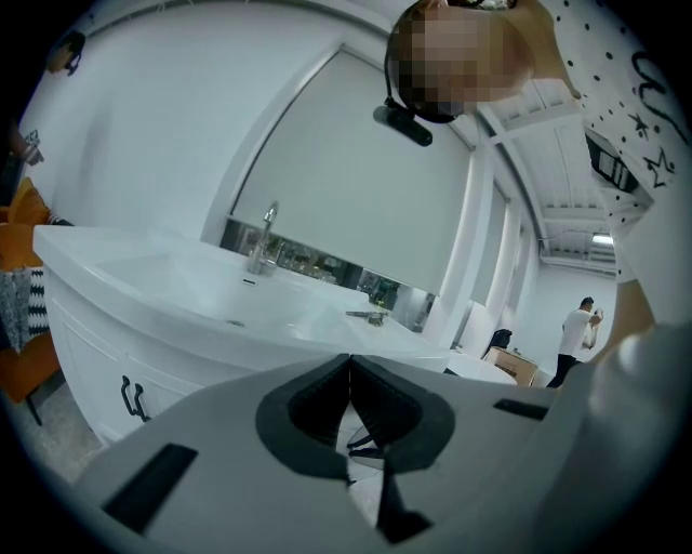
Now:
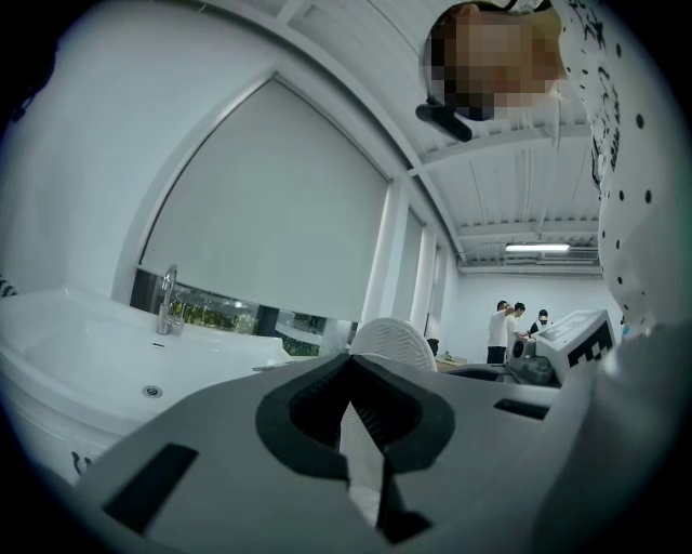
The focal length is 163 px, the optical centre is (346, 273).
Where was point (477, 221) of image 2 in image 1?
[564, 202]
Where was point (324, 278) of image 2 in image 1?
[408, 243]
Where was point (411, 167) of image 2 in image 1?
[494, 133]
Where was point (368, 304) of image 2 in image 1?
[449, 277]
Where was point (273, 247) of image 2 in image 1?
[360, 205]
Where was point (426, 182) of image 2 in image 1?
[511, 151]
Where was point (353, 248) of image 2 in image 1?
[437, 215]
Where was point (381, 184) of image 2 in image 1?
[463, 152]
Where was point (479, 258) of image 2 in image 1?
[563, 248]
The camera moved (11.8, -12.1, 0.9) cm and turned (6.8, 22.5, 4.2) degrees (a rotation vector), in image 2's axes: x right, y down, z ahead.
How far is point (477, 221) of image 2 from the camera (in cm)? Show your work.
Same point in image 1: (564, 202)
Lens distortion: too large to triangulate
Estimated depth ≈ 226.4 cm
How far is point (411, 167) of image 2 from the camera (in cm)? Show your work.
Same point in image 1: (494, 133)
Lens distortion: too large to triangulate
Estimated depth ≈ 162.8 cm
